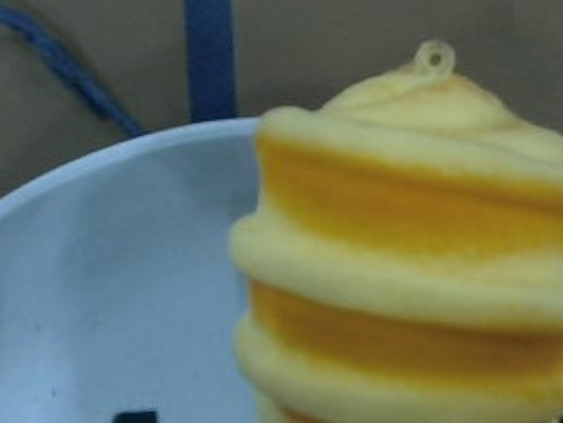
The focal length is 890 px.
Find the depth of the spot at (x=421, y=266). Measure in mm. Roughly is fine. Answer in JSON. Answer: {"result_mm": 127}
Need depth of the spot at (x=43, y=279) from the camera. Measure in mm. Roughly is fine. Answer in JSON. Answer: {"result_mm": 180}
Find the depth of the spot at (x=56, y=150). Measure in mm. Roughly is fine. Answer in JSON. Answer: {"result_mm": 190}
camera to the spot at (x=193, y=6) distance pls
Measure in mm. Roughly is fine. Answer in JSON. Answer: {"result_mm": 183}
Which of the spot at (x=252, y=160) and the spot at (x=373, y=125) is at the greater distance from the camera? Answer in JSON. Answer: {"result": "spot at (x=252, y=160)"}
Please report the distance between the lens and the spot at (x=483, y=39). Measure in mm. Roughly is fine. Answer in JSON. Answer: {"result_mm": 182}
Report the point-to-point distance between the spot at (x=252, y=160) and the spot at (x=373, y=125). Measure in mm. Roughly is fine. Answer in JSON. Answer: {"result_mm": 41}
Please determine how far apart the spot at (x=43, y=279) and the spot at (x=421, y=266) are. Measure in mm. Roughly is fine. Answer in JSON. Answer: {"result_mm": 86}
